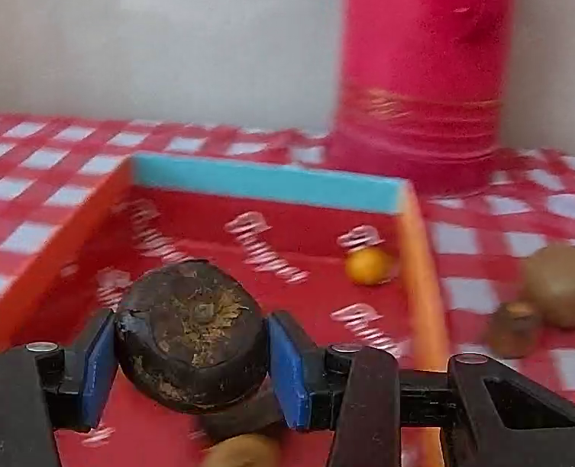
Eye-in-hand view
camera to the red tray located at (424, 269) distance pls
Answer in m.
0.25
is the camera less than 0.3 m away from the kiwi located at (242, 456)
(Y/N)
Y
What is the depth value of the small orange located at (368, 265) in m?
0.32
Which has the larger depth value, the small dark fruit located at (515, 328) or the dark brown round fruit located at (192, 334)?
small dark fruit
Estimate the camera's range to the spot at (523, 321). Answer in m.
0.27
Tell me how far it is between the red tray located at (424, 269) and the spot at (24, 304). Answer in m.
0.17
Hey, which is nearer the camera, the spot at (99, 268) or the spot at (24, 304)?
spot at (24, 304)
